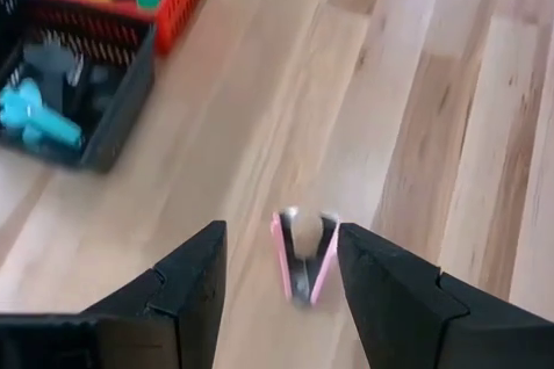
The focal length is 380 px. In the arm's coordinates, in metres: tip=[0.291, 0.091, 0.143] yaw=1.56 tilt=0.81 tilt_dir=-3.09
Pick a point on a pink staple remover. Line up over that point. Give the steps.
Pink staple remover: at (302, 270)
Where the gripper would land: (282, 310)
Error right in the picture ~ 0.013 m
Error up in the picture ~ 0.023 m
Picture right, in the arm's axes = (cos(yaw), sin(yaw)) = (cos(1.56), sin(1.56)) = (0.011, 1.000)
Picture up, in the arm's axes = (-sin(yaw), cos(yaw)) = (-1.000, 0.011)
Move = error right * picture right + error up * picture up = 0.013 * (0.011, 1.000) + 0.023 * (-1.000, 0.011) = (-0.023, 0.013) m
Target = tip + move = (0.291, 0.091) + (-0.023, 0.013) = (0.268, 0.104) m
Distance to move = sqrt((-0.023)**2 + 0.013**2) = 0.026 m
Lined up before the move (within 0.02 m)? 0.026 >= 0.02, so no
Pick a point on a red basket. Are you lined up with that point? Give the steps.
Red basket: at (181, 4)
Where the gripper would land: (282, 310)
Error right in the picture ~ -0.067 m
Error up in the picture ~ 0.212 m
Picture right, in the arm's axes = (cos(yaw), sin(yaw)) = (cos(1.56), sin(1.56)) = (0.011, 1.000)
Picture up, in the arm's axes = (-sin(yaw), cos(yaw)) = (-1.000, 0.011)
Move = error right * picture right + error up * picture up = -0.067 * (0.011, 1.000) + 0.212 * (-1.000, 0.011) = (-0.213, -0.065) m
Target = tip + move = (0.291, 0.091) + (-0.213, -0.065) = (0.078, 0.026) m
Distance to move = sqrt((-0.213)**2 + (-0.065)**2) = 0.223 m
Lined up (within 0.02 m)? 0.223 >= 0.02, so no
